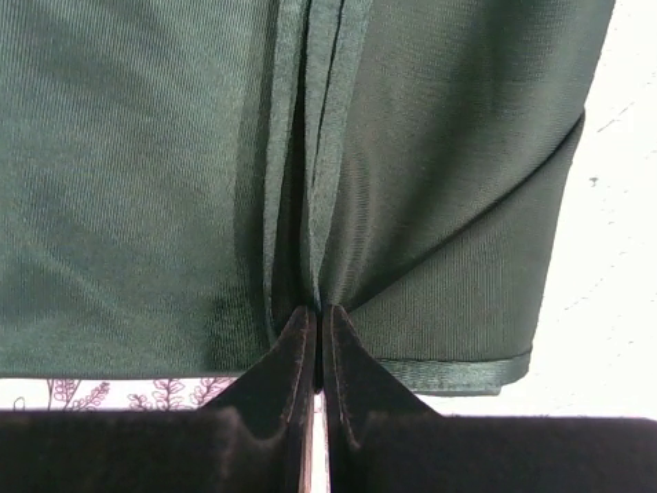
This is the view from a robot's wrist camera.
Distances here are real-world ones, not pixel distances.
- What is the Euclidean distance between the spot at pixel (568, 379) and the spot at pixel (470, 113)? Roughly is fine.
- 0.10 m
- What is the Euclidean distance between the spot at pixel (7, 302) and the spot at pixel (317, 165)? Roughly is fine.
- 0.09 m
- What is the Euclidean distance between the spot at pixel (205, 7) and the spot at pixel (338, 223)? Roughly is fine.
- 0.06 m
- Which has the larger distance to the camera, the spot at pixel (568, 379) or the spot at pixel (7, 302)?
- the spot at pixel (568, 379)
- What's the z-distance of the spot at pixel (470, 113) from the camera? Roughly is fine.
- 0.14 m
